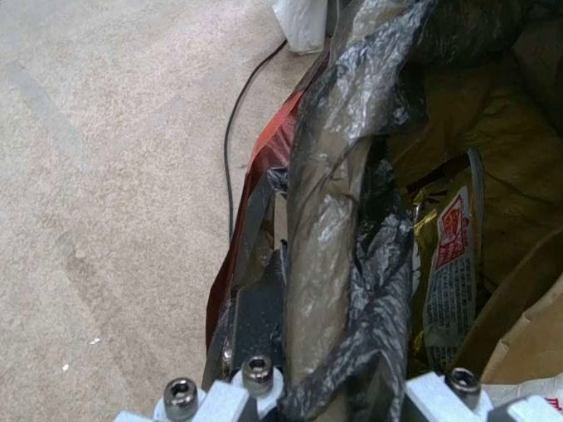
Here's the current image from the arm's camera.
distance camera to the spot at (x=100, y=394): 43.0 centimeters
depth to the spot at (x=26, y=385): 44.1 centimeters
3D dist the spot at (x=113, y=273) to the spot at (x=26, y=385): 14.3 centimeters
the spot at (x=150, y=176) vs the spot at (x=137, y=397) nearer: the spot at (x=137, y=397)
true distance the spot at (x=133, y=161) to the spot at (x=150, y=176): 5.0 centimeters
est. distance the spot at (x=100, y=394) to the spot at (x=137, y=397): 4.3 centimeters
the spot at (x=216, y=7) range from camera: 101.1 centimeters
